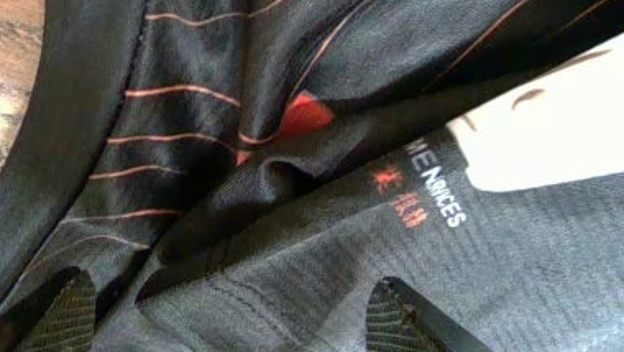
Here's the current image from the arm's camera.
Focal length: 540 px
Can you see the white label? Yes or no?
Yes.

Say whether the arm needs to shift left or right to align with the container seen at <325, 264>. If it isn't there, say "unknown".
unknown

